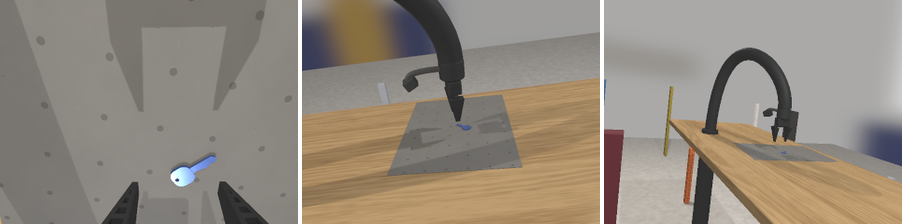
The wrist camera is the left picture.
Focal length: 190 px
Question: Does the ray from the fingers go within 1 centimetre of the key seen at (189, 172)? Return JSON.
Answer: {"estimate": false}

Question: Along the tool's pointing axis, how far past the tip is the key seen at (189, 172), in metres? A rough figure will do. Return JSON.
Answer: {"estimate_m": 0.04}

